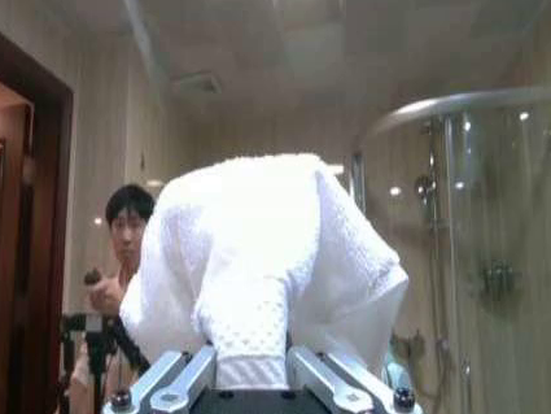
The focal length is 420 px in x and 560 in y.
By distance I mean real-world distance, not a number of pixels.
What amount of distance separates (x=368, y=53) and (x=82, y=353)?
5.758 ft

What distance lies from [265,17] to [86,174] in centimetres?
101.4

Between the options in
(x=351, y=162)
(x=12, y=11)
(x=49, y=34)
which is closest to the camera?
(x=12, y=11)

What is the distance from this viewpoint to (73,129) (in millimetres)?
1916

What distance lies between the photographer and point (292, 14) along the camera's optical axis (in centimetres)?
195.9

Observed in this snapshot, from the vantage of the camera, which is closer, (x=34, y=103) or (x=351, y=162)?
(x=34, y=103)

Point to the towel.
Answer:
[254,243]

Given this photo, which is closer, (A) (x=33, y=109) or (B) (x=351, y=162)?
(A) (x=33, y=109)

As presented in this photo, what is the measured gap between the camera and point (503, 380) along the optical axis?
183.6 centimetres

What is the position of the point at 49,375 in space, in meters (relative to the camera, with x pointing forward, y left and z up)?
(1.688, 0.975, -0.548)

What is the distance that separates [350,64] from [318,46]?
0.247 metres

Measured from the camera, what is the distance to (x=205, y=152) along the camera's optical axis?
2.861 m

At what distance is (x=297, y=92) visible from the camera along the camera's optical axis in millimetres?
2552

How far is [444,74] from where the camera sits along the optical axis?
2462 mm

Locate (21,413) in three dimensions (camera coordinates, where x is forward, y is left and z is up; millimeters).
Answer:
(1679, 1103, -674)

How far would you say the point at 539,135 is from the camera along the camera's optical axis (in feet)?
6.311

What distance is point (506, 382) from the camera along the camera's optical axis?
1841 millimetres

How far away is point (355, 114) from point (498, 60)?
78.3 centimetres
